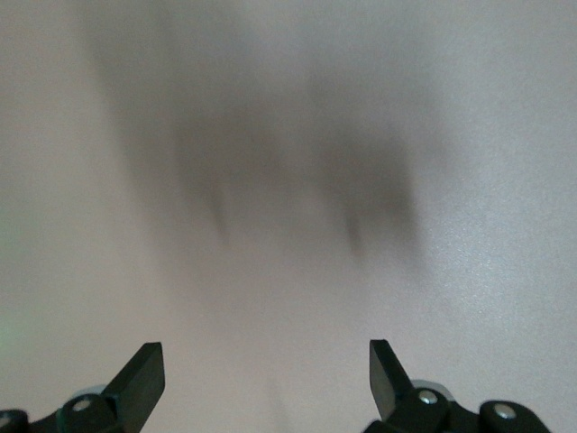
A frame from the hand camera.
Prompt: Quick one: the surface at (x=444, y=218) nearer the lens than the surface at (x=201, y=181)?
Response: Yep.

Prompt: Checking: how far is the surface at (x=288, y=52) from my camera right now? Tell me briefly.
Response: About 22.0 cm.

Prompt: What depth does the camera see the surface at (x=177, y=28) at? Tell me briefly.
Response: 24.1 cm.

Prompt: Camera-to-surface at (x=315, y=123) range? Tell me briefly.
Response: About 22.1 cm.

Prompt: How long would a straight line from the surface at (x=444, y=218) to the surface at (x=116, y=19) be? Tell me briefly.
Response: The distance is about 26.8 cm.

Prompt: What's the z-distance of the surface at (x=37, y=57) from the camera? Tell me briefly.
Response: The camera is 28.2 cm from the surface at (x=37, y=57).

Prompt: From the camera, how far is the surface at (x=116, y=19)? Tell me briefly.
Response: It's 25.4 cm away.

